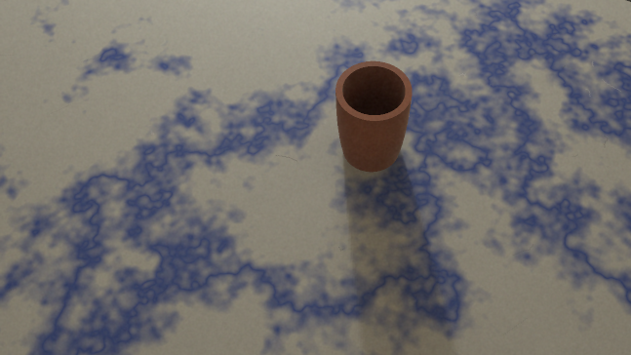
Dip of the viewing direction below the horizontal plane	59 deg
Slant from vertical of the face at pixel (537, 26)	90 deg
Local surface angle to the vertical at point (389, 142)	3 deg
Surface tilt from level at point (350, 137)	88 deg
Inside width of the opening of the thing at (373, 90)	4 cm
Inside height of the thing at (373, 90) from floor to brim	6 cm
